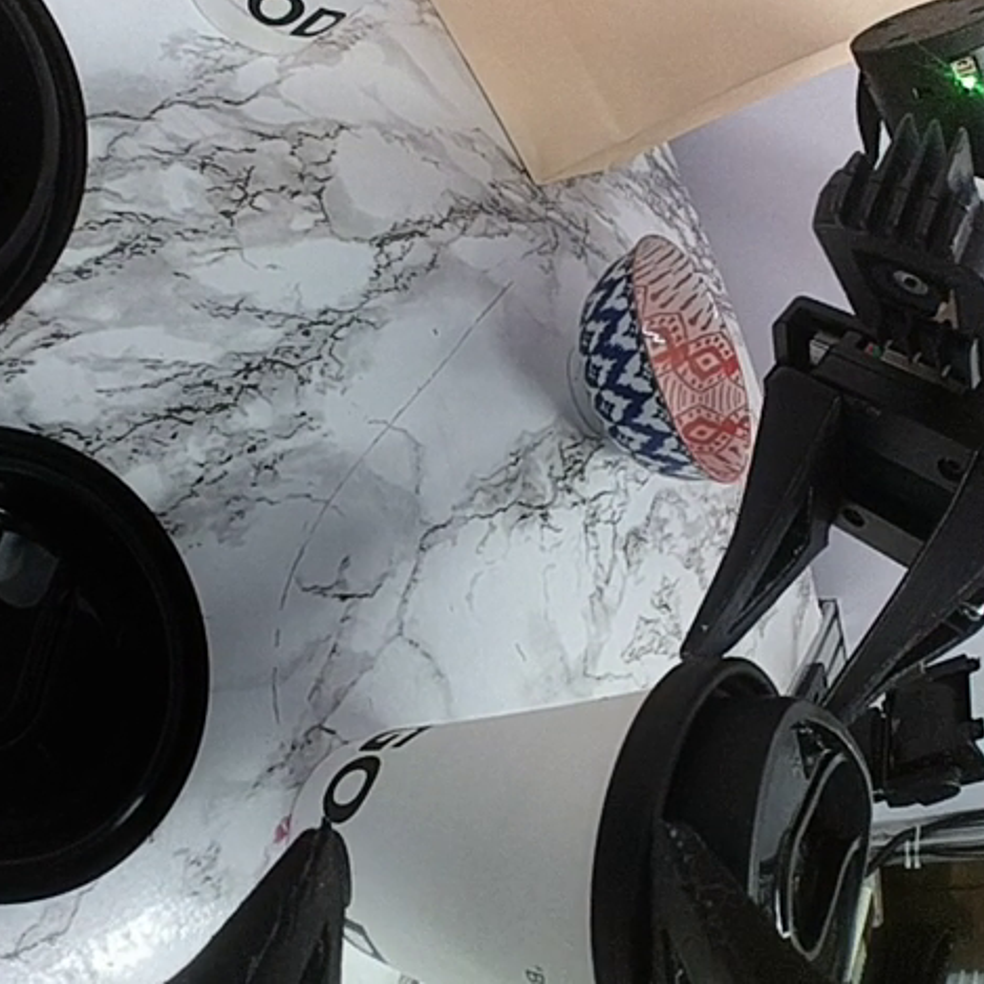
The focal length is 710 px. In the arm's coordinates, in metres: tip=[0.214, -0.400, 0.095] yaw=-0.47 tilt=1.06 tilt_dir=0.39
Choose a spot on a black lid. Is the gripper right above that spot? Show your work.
Black lid: pixel (5, 649)
Going straight down, the gripper lands at: (201, 791)
Error right in the image ≈ -0.051 m
Error up in the image ≈ 0.029 m
Image right, in the arm's axes = (cos(yaw), sin(yaw)) = (cos(-0.47), sin(-0.47)) = (0.892, -0.453)
Image up, in the arm's axes = (-sin(yaw), cos(yaw)) = (0.453, 0.892)
Move = error right × image right + error up × image up = -0.051 × (0.892, -0.453) + 0.029 × (0.453, 0.892) = (-0.032, 0.049) m
Target = tip + move = (0.214, -0.400) + (-0.032, 0.049) = (0.182, -0.351) m
Length of the move = √((-0.032)² + 0.049²) = 0.059 m
Lined up (within 0.02 m)? 0.059 ≥ 0.02, so no
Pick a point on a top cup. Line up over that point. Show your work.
Top cup: pixel (271, 13)
Going straight down, the gripper lands at: (201, 791)
Error right in the image ≈ -0.020 m (measured in the arm's xy plane; from this camera angle, the point appears right of the landing spot)
Error up in the image ≈ 0.238 m
Image right, in the arm's axes = (cos(yaw), sin(yaw)) = (cos(-0.47), sin(-0.47)) = (0.892, -0.453)
Image up, in the arm's axes = (-sin(yaw), cos(yaw)) = (0.453, 0.892)
Move = error right × image right + error up × image up = -0.020 × (0.892, -0.453) + 0.238 × (0.453, 0.892) = (0.090, 0.221) m
Target = tip + move = (0.214, -0.400) + (0.090, 0.221) = (0.304, -0.179) m
Length of the move = √(0.090² + 0.221²) = 0.239 m
Lined up before moving (within 0.02 m)? 0.239 ≥ 0.02, so no
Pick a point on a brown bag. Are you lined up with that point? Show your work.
Brown bag: pixel (596, 70)
Going straight down, the gripper lands at: (201, 791)
Error right in the image ≈ 0.130 m
Error up in the image ≈ 0.306 m
Image right, in the arm's axes = (cos(yaw), sin(yaw)) = (cos(-0.47), sin(-0.47)) = (0.892, -0.453)
Image up, in the arm's axes = (-sin(yaw), cos(yaw)) = (0.453, 0.892)
Move = error right × image right + error up × image up = 0.130 × (0.892, -0.453) + 0.306 × (0.453, 0.892) = (0.255, 0.214) m
Target = tip + move = (0.214, -0.400) + (0.255, 0.214) = (0.469, -0.186) m
Length of the move = √(0.255² + 0.214²) = 0.333 m
Lined up (within 0.02 m)? 0.333 ≥ 0.02, so no
